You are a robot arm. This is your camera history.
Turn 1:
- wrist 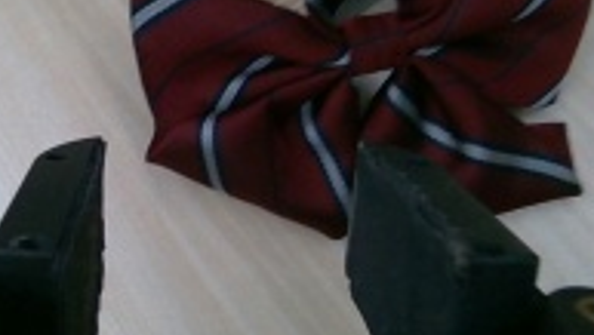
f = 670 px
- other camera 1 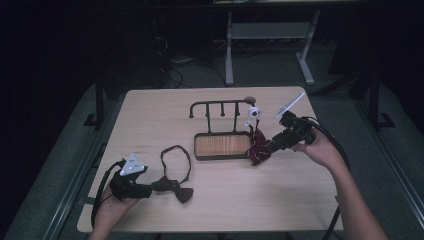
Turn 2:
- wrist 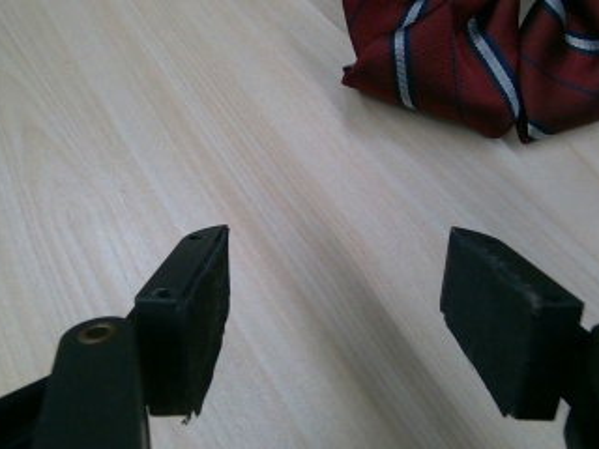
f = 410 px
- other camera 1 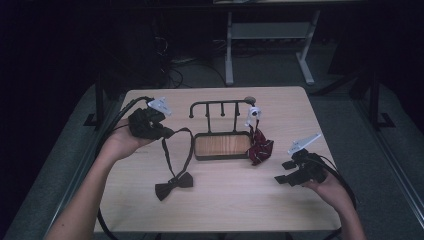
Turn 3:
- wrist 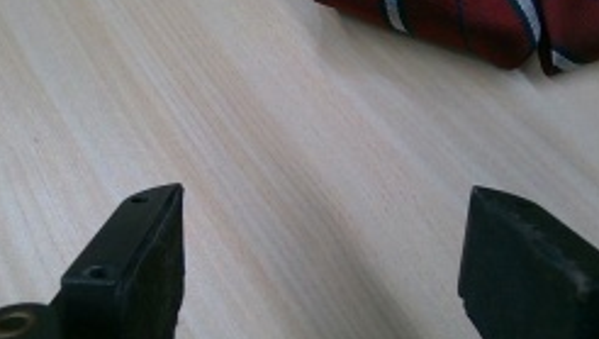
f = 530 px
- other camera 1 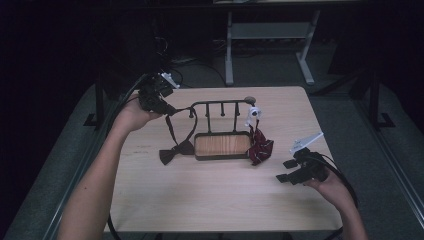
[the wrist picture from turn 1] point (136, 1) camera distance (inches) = 7
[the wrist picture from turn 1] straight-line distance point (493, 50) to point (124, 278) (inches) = 5
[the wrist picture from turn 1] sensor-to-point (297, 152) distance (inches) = 8
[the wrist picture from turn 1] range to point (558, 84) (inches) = 9
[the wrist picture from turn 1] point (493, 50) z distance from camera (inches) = 8
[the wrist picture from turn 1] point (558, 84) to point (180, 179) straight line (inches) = 5
